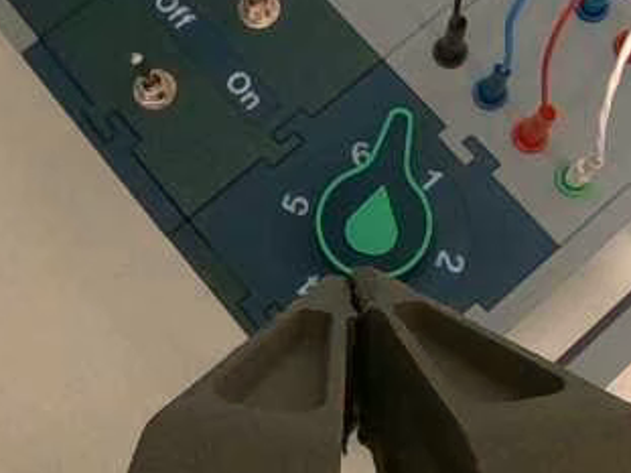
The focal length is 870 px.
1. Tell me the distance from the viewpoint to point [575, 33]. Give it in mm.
About 341 millimetres from the camera.
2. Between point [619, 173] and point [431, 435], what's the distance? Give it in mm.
It comes to 263 millimetres.
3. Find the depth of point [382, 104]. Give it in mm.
337 millimetres, roughly.
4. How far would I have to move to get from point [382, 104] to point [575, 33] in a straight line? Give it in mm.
Around 83 millimetres.
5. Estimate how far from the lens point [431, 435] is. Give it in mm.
That's 93 millimetres.
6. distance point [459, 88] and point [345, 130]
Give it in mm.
I'd say 48 millimetres.
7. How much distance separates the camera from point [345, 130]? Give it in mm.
About 335 millimetres.
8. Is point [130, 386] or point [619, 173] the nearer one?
Pretty sure it's point [619, 173].
